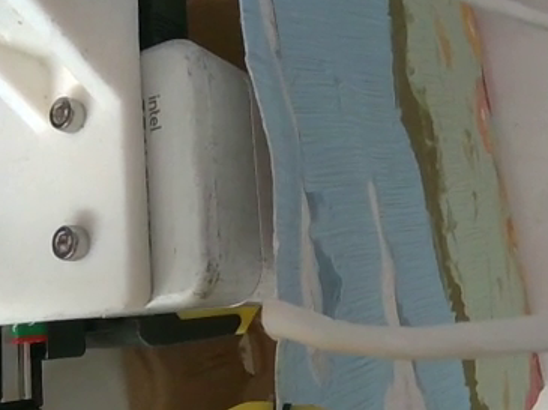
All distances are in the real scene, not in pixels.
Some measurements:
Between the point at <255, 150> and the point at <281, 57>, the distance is 0.7 inches.
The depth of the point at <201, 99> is 3.4 inches.
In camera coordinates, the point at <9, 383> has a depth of 5.2 inches.
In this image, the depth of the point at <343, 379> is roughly 4.1 inches.
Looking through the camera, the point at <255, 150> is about 3.9 inches away.
